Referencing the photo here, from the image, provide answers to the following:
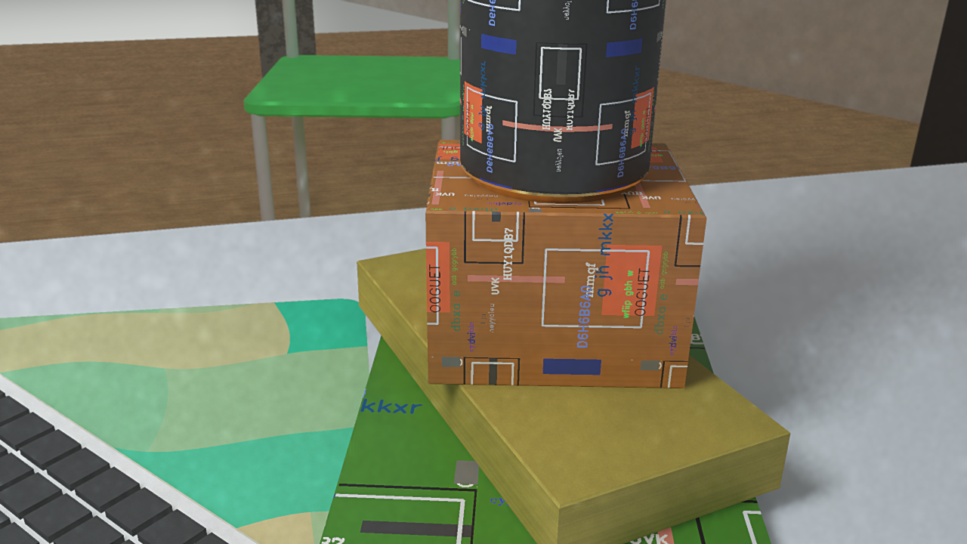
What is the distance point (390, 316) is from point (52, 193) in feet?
8.11

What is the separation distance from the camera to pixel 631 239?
0.32 meters

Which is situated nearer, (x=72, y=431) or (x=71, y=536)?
(x=71, y=536)

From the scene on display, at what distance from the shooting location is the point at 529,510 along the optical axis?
1.023ft

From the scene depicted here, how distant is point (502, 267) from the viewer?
12.97 inches

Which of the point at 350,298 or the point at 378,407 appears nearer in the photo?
the point at 378,407

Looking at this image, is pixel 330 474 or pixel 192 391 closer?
pixel 330 474

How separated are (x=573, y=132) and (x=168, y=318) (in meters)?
0.26

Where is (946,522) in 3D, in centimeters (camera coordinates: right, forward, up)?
(17.4, 34.0, -9.4)

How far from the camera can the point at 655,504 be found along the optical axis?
31.1 cm

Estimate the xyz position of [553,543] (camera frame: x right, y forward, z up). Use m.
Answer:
(0.023, 0.299, -0.090)

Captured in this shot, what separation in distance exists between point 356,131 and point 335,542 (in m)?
2.91

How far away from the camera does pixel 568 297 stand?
334mm

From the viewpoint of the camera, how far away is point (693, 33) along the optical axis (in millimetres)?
3865

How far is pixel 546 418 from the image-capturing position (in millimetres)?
333

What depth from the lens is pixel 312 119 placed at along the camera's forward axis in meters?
3.26

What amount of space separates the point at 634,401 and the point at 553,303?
5.0 centimetres

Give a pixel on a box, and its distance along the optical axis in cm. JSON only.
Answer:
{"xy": [561, 282], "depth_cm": 33.2}
